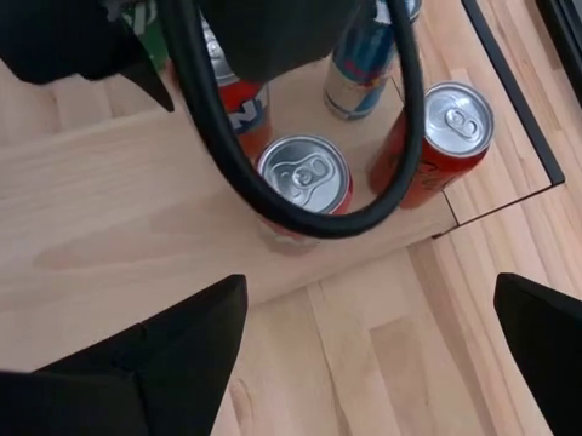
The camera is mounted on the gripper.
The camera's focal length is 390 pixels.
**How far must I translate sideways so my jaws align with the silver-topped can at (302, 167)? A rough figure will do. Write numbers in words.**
Three centimetres to the left.

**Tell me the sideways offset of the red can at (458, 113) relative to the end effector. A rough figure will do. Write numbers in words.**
Seven centimetres to the right.

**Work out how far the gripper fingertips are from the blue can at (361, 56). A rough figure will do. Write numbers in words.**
Twenty-three centimetres.

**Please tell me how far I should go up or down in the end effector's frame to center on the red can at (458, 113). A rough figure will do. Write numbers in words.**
Three centimetres up.

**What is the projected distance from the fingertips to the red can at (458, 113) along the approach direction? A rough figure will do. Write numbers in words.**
Seventeen centimetres.

